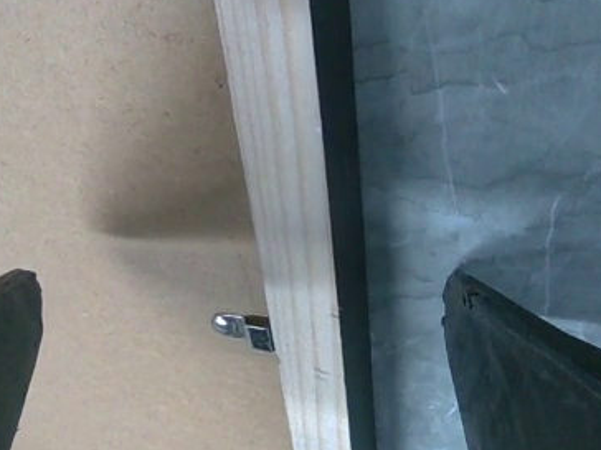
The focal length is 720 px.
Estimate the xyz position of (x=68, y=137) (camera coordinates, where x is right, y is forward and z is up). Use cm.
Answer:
(-5.4, 16.3, 2.0)

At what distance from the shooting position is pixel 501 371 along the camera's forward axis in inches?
4.46

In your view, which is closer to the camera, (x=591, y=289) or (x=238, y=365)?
(x=591, y=289)

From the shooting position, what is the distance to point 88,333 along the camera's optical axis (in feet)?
0.680

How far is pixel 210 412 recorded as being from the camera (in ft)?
0.699

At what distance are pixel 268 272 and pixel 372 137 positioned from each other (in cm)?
3.8

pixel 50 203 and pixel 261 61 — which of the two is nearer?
pixel 261 61

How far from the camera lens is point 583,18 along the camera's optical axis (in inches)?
4.39

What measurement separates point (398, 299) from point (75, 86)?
0.279 ft

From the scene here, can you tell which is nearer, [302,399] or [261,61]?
[261,61]

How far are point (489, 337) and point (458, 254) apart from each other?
0.031 metres

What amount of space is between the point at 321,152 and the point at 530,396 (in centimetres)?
5.5

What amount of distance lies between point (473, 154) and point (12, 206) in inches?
4.71

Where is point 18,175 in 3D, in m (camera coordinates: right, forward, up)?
(-0.071, 0.176, 0.012)

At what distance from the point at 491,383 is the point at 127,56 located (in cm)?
9.3

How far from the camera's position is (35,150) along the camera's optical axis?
0.555 feet

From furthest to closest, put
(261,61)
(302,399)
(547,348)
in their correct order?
(302,399), (261,61), (547,348)

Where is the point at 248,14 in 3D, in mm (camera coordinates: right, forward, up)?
(-9, 118, 35)

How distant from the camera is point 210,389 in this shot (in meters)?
0.206

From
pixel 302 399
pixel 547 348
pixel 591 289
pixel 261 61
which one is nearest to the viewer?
pixel 547 348

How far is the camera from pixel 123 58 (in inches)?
5.67

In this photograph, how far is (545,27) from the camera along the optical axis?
114mm

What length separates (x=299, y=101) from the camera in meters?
0.125
